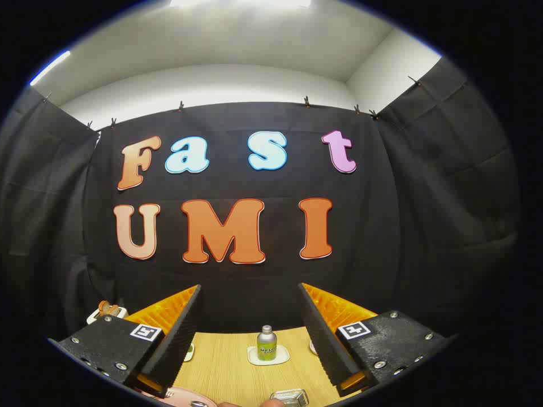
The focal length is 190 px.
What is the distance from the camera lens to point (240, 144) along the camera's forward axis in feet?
2.805

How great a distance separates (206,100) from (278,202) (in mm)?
1023

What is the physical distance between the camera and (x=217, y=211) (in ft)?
2.527

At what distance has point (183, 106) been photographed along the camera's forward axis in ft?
3.284

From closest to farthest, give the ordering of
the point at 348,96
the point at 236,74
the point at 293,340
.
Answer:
the point at 293,340 < the point at 236,74 < the point at 348,96

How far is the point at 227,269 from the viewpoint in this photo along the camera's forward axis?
0.726m

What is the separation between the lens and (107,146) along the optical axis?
30.20 inches

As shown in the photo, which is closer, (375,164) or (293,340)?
(293,340)

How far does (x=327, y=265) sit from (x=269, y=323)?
41.7cm

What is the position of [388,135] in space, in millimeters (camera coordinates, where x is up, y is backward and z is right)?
(520, -971, 788)

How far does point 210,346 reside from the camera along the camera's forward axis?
472 millimetres

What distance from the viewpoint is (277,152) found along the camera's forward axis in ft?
2.847

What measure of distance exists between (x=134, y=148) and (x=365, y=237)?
53.24 inches

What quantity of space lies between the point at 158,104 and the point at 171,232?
114.0cm

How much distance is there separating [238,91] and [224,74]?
0.327m

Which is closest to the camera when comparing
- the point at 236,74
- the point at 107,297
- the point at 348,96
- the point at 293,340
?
the point at 293,340

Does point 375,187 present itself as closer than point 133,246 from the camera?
No

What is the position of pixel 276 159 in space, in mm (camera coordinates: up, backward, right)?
(242, -859, 29)

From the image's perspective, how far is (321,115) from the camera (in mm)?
975

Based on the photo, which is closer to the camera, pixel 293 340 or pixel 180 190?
pixel 293 340

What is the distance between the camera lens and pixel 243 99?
3.753 ft

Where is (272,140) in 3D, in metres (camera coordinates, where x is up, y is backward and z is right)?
(0.362, -0.881, 0.013)

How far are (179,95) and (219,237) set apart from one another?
1.277 m
